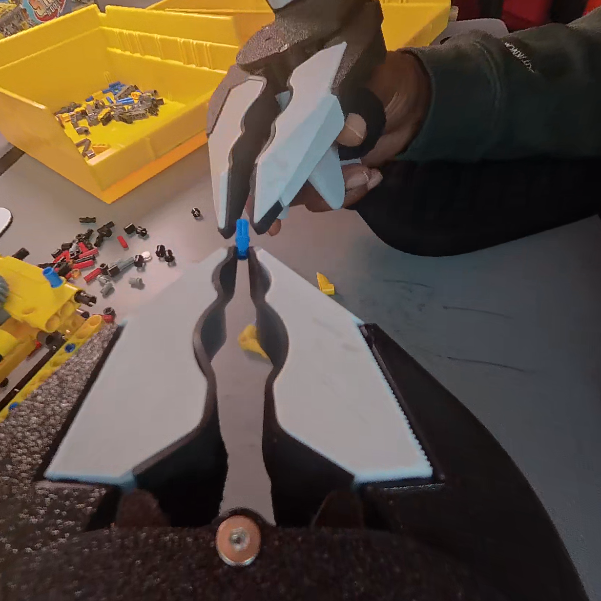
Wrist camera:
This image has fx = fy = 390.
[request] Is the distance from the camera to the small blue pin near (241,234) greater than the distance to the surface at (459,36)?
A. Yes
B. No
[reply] B. No
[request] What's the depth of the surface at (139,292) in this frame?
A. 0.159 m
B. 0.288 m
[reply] B. 0.288 m
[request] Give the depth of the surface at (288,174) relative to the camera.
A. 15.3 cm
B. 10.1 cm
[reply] A. 15.3 cm
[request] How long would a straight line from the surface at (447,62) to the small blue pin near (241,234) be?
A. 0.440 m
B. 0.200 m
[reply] B. 0.200 m
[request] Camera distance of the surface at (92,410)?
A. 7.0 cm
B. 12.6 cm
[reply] A. 7.0 cm
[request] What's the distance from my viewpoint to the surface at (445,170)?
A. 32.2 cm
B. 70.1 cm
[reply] A. 32.2 cm
